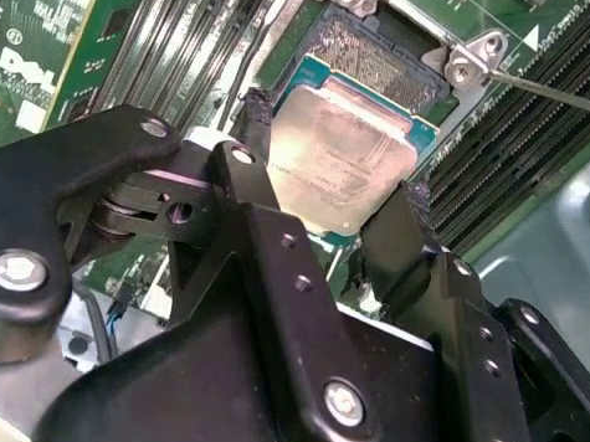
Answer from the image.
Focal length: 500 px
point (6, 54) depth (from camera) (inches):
6.7
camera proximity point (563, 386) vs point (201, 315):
point (201, 315)
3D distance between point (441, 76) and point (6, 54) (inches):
6.0
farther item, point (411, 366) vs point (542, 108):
point (542, 108)
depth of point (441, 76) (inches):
6.6
